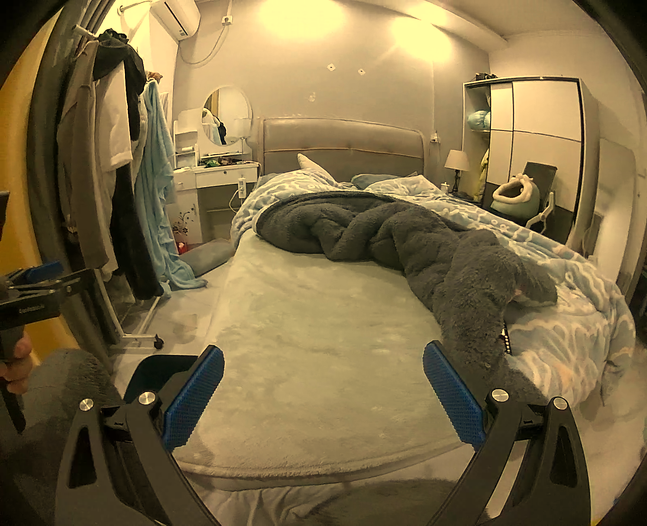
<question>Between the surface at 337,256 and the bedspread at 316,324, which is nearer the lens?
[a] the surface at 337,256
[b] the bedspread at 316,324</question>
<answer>[b] the bedspread at 316,324</answer>
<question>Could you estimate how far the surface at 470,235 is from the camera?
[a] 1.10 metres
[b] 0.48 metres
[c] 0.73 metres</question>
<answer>[b] 0.48 metres</answer>
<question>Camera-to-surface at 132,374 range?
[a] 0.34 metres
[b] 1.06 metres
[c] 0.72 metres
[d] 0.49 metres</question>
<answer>[c] 0.72 metres</answer>
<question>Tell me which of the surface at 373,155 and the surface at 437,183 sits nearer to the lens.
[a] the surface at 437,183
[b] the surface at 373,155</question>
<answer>[b] the surface at 373,155</answer>
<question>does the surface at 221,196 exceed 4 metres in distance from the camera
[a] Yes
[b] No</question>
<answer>[b] No</answer>
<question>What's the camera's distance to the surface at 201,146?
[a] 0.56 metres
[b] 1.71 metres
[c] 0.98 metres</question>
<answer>[b] 1.71 metres</answer>
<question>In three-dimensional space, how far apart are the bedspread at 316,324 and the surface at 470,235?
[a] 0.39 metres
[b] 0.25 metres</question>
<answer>[a] 0.39 metres</answer>
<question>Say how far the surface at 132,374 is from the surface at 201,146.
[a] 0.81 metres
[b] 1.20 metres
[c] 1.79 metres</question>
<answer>[c] 1.79 metres</answer>
